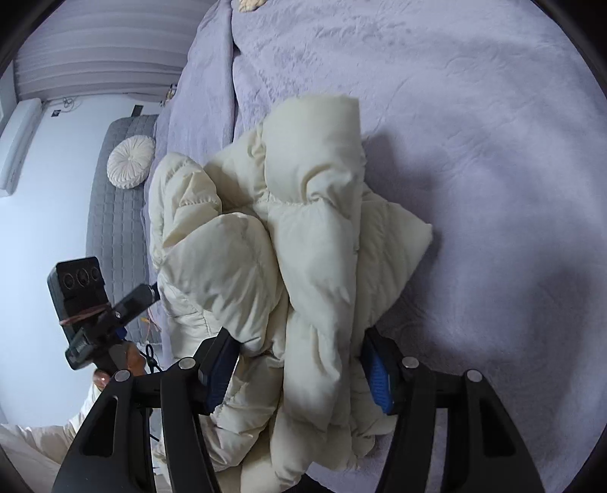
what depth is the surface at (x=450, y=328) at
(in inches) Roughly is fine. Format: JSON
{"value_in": 3}
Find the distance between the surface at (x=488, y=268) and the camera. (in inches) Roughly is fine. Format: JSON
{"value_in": 3}
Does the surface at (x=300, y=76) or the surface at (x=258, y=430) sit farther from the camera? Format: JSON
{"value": "surface at (x=300, y=76)"}
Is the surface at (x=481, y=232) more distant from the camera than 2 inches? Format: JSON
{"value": true}
